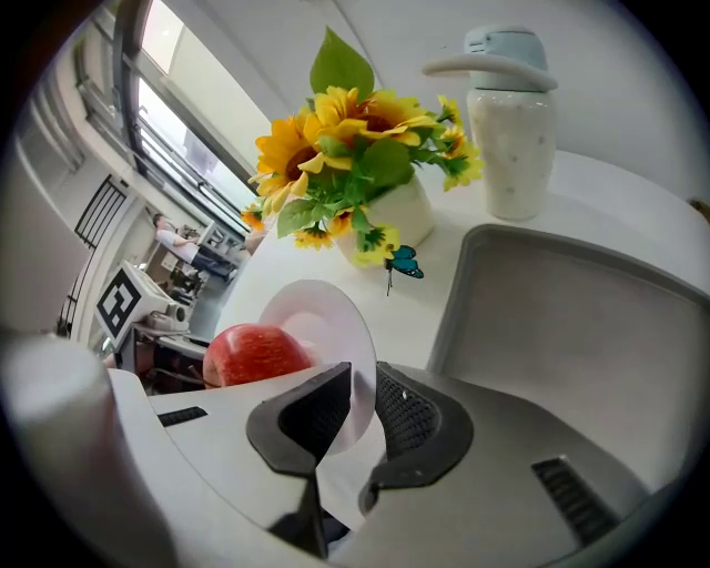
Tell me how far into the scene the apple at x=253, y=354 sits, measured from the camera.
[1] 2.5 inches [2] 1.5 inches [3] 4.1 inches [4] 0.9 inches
3
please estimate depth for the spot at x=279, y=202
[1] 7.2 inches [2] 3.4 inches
2
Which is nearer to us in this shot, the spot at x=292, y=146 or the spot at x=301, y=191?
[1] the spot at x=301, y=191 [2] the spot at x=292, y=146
1
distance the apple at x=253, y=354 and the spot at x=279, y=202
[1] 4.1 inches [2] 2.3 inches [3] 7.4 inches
1
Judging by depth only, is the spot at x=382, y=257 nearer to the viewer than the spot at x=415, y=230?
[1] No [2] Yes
2
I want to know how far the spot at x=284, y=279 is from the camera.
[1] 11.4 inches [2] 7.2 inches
1
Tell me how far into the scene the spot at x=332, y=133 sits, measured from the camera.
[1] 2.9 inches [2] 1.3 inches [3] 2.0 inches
1
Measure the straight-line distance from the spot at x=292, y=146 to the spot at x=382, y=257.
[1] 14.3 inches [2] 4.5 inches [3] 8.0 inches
2
